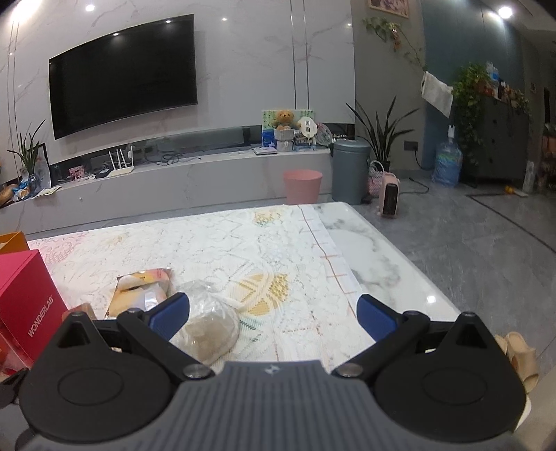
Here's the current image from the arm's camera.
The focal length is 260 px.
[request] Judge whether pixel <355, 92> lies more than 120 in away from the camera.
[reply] no
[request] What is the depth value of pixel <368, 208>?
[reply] around 151.5 cm
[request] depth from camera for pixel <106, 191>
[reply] around 145.6 cm
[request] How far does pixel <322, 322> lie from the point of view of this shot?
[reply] around 27.5 cm
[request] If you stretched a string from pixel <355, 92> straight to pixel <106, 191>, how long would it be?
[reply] around 190.3 cm
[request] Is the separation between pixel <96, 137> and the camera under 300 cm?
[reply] yes
